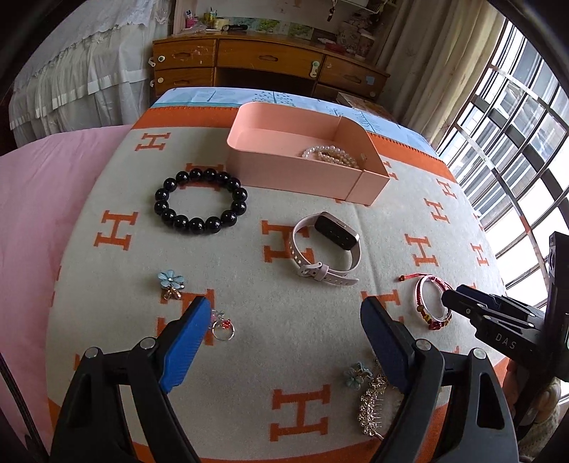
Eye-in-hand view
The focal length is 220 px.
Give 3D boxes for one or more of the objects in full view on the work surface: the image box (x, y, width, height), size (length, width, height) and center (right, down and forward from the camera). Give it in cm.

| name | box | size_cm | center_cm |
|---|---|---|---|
| blue flower hair clip | [344, 362, 29, 28] | [1.9, 1.8, 1.6] | [5.7, 11.2, 13.7] |
| blue flower hair clip | [158, 270, 27, 30] | [2.1, 2.0, 1.6] | [-8.7, 4.0, 15.0] |
| pink smart watch | [289, 212, 72, 74] | [6.7, 6.0, 2.2] | [3.8, 1.6, 19.3] |

